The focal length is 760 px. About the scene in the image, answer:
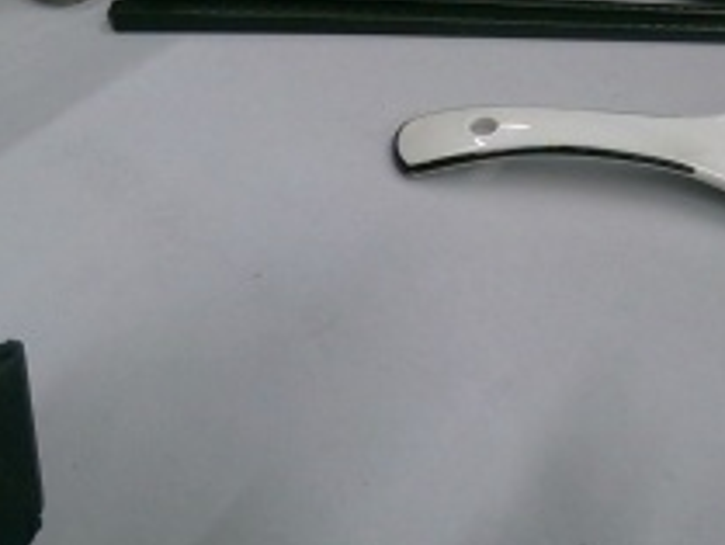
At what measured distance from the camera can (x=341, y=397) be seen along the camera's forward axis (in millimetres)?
143

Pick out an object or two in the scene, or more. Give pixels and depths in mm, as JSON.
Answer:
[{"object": "white spoon", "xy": [709, 147], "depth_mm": 183}]

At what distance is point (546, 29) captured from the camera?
0.221 meters

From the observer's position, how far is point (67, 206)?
0.162 meters

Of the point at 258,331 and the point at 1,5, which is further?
the point at 1,5

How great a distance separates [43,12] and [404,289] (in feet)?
0.414

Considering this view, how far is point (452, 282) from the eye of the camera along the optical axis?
163mm

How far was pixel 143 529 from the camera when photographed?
12.3cm

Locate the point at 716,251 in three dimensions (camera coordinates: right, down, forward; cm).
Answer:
(8.3, -0.5, 17.9)

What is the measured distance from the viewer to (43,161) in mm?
170

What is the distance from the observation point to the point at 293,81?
0.197 meters

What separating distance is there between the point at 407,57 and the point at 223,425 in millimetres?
119

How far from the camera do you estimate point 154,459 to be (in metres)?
0.130

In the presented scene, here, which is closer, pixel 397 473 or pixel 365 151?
pixel 397 473

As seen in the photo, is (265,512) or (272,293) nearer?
(265,512)

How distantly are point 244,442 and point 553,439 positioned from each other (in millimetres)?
58

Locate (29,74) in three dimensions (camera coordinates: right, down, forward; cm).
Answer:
(-8.3, -4.9, 18.7)

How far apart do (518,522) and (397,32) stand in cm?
13.9
